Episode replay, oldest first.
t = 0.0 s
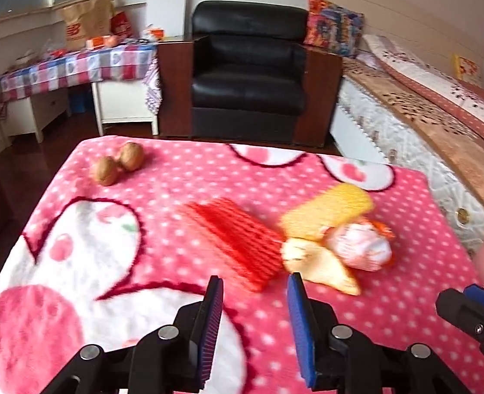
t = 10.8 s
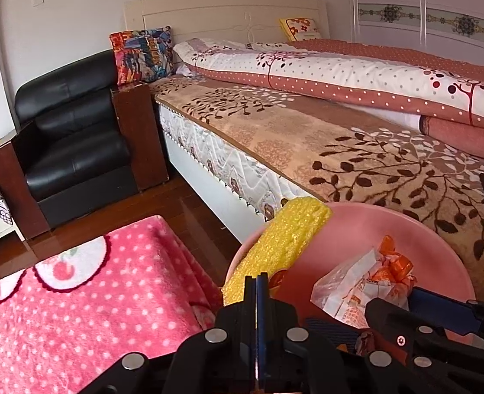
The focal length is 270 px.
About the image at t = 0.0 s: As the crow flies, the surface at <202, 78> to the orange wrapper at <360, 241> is 124.6cm.
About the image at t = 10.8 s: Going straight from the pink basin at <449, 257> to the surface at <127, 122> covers 128.8cm.
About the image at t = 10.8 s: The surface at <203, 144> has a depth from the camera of 83.2cm.
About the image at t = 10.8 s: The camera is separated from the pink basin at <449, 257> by 19.9cm.
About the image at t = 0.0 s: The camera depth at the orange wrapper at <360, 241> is 19.9cm.
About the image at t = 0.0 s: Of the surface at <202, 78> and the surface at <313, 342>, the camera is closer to the surface at <313, 342>.
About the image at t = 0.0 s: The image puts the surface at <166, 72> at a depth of 118.8cm.
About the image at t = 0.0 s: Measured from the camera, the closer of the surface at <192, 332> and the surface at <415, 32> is the surface at <192, 332>.
